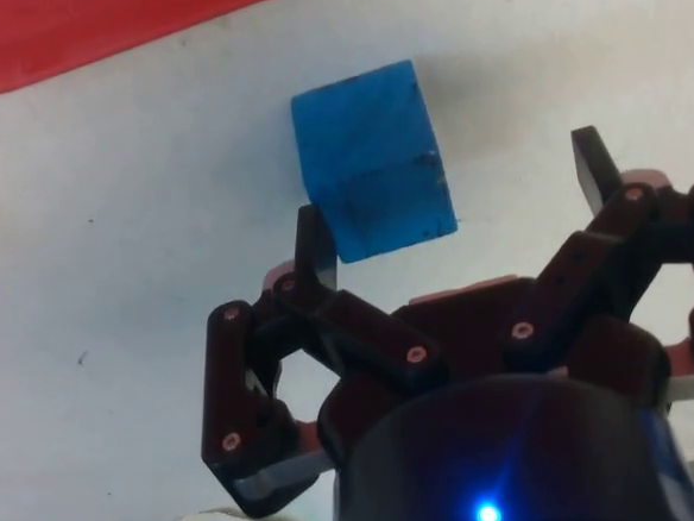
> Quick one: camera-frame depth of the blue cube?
251 mm.
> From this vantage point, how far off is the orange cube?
Not found.
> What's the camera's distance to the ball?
Not visible.
